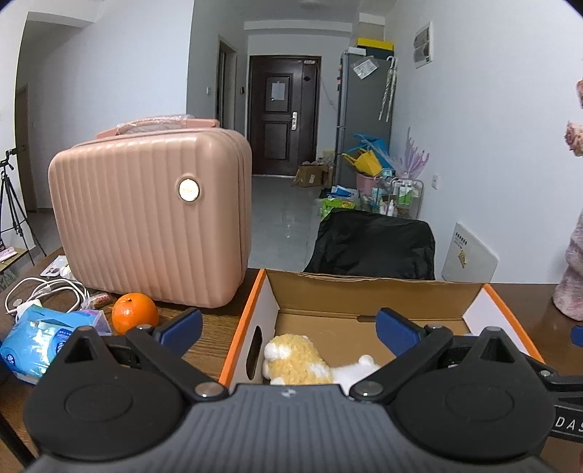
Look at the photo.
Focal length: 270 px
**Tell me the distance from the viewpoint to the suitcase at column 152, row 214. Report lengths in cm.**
Maybe 29.2 cm.

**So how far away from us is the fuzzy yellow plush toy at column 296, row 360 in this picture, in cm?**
It's 22.9 cm away.

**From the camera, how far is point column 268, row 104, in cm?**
Roughly 409.4 cm.

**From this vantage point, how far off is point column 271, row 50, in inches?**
Looks like 142.0 in.

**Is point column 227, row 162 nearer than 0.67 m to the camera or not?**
Yes.

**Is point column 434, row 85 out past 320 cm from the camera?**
No.

